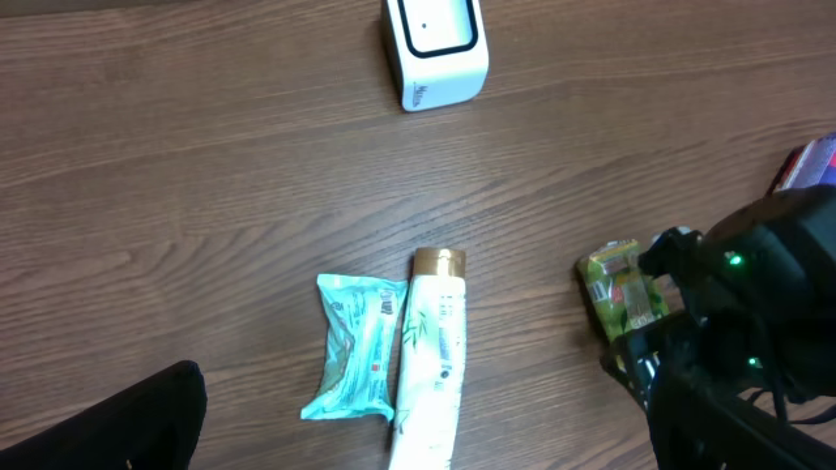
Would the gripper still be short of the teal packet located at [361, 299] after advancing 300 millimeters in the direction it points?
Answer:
nope
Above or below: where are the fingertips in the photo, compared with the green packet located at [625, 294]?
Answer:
The fingertips appear below the green packet located at [625, 294] in the photo.
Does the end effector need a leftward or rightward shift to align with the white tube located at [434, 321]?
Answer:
Should be right.
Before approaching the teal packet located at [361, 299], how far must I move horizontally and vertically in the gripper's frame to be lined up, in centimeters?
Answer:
The in-plane displacement from the gripper axis to the teal packet located at [361, 299] amounts to 5.3 centimeters to the left and 14.6 centimeters down.
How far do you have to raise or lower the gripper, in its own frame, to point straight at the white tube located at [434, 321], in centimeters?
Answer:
The up/down move of the end effector in its own frame that lines it up with the white tube located at [434, 321] is 15.7 centimeters down.
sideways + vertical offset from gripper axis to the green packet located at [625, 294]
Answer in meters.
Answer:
To center the green packet located at [625, 294] on the tool axis, the gripper moves 0.198 meters to the right and 0.158 meters down.
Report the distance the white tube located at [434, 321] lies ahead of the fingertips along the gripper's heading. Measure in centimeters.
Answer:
Roughly 22.8 centimeters.
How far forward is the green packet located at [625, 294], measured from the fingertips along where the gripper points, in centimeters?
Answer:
Approx. 27.2 centimeters.
